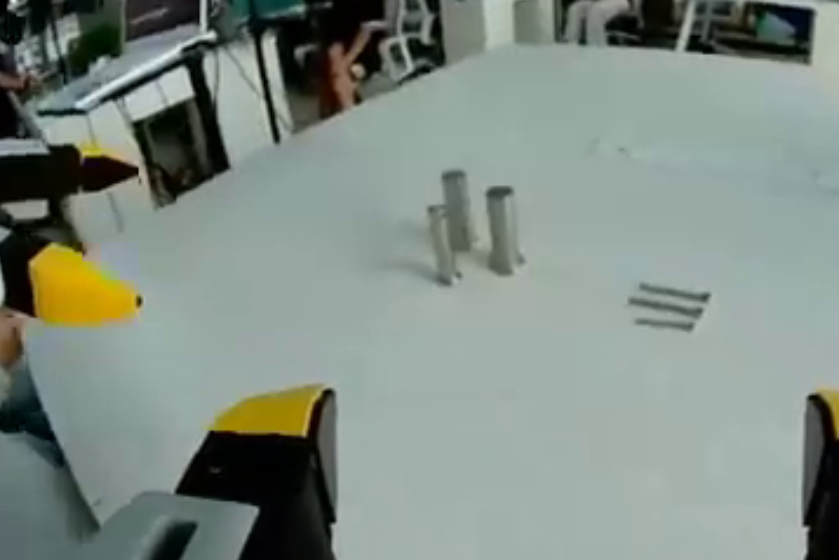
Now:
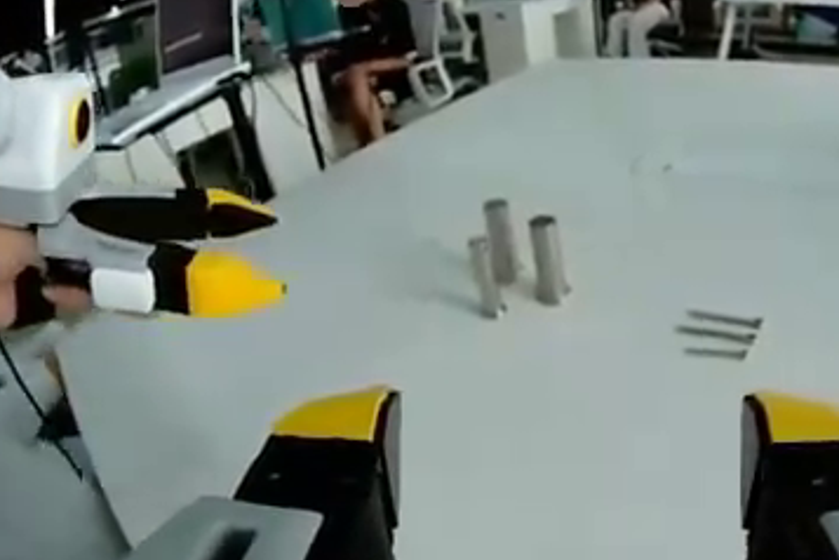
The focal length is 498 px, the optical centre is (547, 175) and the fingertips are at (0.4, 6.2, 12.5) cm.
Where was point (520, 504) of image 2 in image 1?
[473, 470]
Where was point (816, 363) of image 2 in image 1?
[764, 338]
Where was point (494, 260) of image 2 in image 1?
[451, 229]
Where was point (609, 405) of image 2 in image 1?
[562, 372]
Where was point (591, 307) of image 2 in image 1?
[544, 277]
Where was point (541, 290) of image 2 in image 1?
[495, 260]
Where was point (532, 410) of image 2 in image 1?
[485, 376]
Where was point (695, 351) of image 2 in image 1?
[645, 323]
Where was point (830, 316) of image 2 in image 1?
[778, 295]
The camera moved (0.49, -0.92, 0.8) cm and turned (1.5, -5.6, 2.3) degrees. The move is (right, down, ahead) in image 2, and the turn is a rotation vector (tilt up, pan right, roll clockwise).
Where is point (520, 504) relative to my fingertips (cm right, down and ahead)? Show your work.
Match in image 1: (473, 470)
Lens distortion: too large to triangulate
Estimated depth ≈ 20.5 cm
Right of the camera ≈ -1.3 cm
Down from the camera ≈ 16.1 cm
Offset = (right, down, depth) − fingertips = (-1.3, 16.1, 20.5) − (0.4, 6.2, 12.5) = (-1.7, 9.9, 8.0) cm
Would the fingertips close on that exact spot? no
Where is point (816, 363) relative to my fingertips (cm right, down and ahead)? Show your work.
Match in image 1: (764, 338)
Lens distortion: too large to triangulate
Estimated depth ≈ 25.7 cm
Right of the camera ≈ 16.4 cm
Down from the camera ≈ 11.5 cm
Offset = (right, down, depth) − fingertips = (16.4, 11.5, 25.7) − (0.4, 6.2, 12.5) = (16.0, 5.3, 13.2) cm
Would the fingertips close on that exact spot? no
